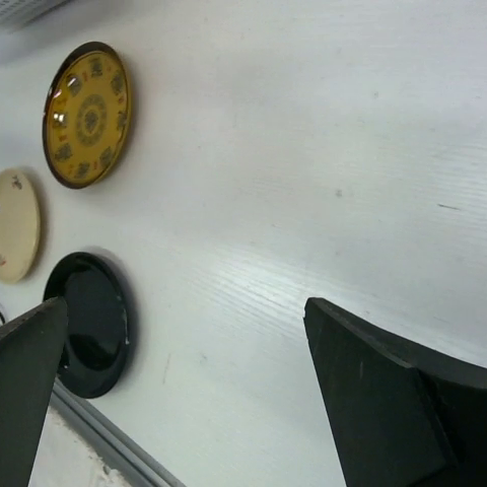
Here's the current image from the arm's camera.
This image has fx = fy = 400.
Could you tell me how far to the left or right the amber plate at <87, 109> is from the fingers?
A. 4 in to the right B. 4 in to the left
B
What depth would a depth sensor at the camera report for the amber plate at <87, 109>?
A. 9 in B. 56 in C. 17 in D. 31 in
C
